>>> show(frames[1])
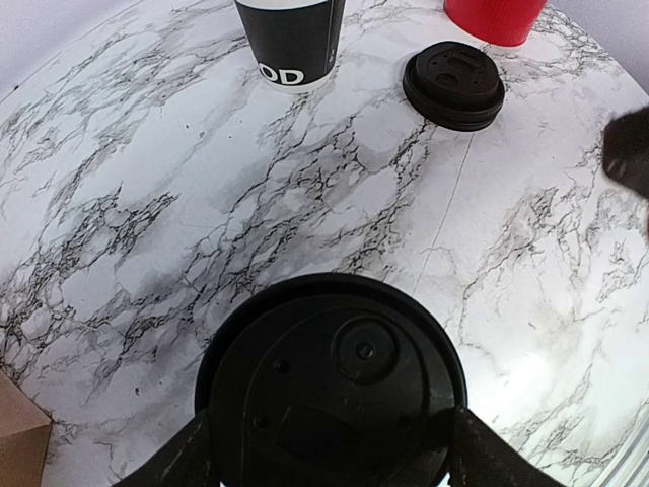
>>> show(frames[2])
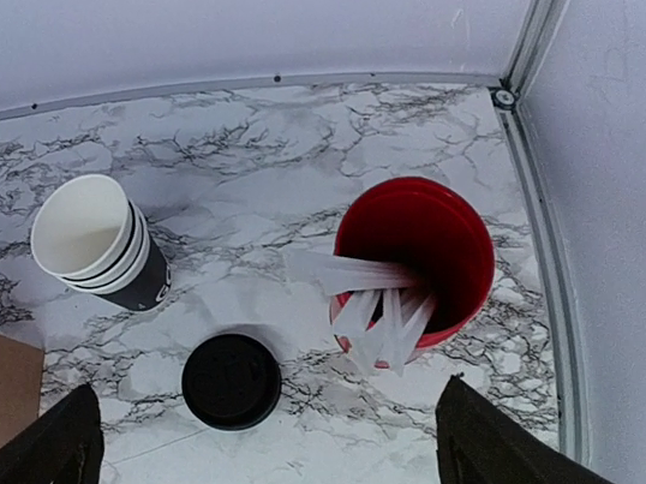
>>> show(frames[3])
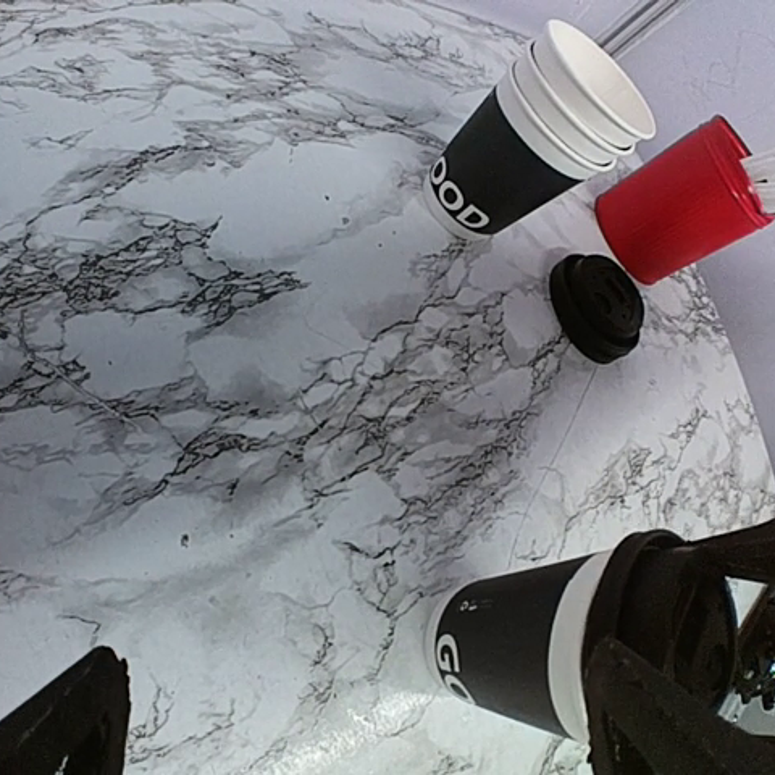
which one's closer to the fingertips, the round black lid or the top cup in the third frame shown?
top cup

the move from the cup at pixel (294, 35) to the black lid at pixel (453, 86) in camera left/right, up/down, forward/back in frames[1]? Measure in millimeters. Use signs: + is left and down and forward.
[-122, +14, +42]

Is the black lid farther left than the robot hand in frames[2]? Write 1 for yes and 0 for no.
1

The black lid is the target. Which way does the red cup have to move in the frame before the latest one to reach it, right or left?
left

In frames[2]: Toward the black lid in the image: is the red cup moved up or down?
down

